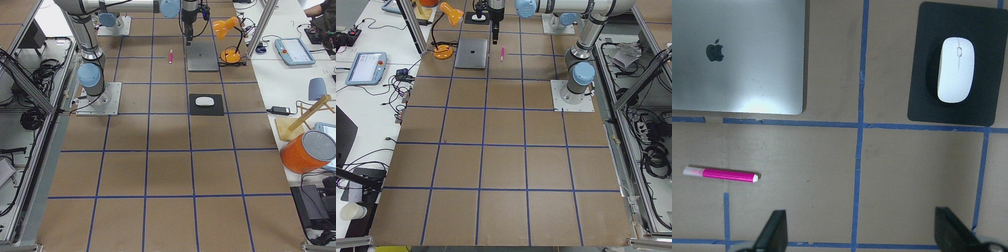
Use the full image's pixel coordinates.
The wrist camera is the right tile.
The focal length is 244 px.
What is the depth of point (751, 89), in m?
0.429
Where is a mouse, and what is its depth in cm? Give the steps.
Position in the image: (956, 69)
Opposite edges: (953, 102), (959, 38)
Size in the image = √((959 - 953)² + (102 - 38)²) = 64 px
Real size ≈ 11.0 cm
Distance from the camera = focal length · real size / size in the image = 244 · 11.0 / 64 = 41.9 cm
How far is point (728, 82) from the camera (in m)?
0.425
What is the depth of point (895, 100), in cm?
44.4
